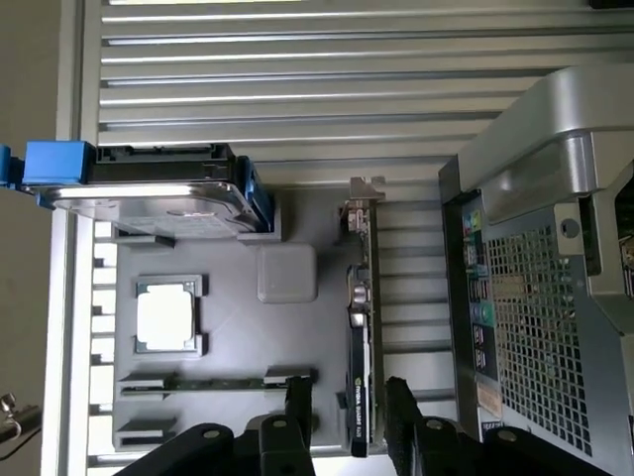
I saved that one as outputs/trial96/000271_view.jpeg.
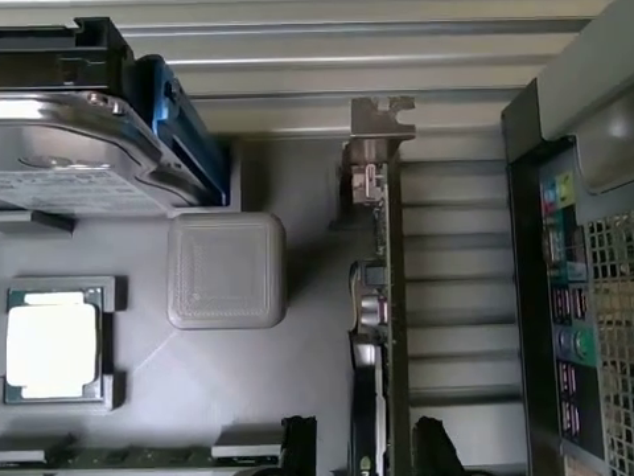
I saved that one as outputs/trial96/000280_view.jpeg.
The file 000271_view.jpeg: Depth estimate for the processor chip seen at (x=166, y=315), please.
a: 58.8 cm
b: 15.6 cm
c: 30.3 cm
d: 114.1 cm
c
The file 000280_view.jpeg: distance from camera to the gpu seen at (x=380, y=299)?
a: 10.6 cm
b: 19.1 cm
b
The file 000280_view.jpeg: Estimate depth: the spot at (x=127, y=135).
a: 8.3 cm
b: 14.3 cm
b
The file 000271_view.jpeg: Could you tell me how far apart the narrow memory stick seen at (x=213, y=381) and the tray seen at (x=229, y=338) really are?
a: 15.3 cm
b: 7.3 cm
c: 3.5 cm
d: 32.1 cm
c
